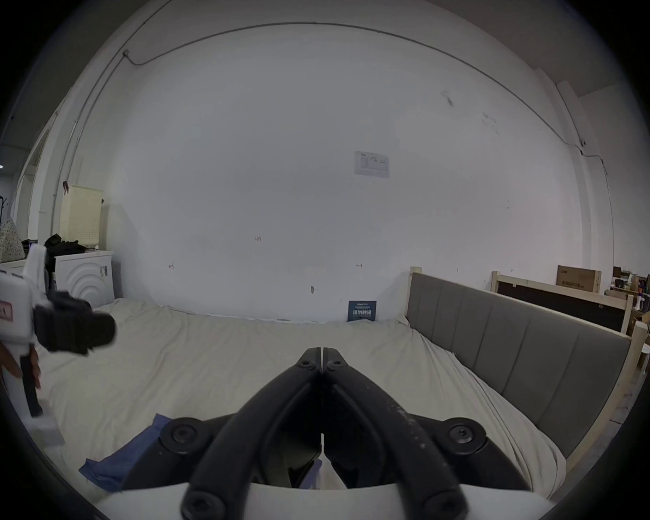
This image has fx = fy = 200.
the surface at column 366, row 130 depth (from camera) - 1.128 m
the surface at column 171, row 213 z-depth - 1.077 m
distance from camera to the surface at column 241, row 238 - 1.125 m
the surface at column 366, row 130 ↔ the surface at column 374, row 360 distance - 1.308 m
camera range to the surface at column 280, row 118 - 1.082 m
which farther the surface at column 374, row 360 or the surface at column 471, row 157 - the surface at column 471, row 157
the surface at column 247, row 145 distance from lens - 1.082 m
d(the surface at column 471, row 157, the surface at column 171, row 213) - 2.257 m
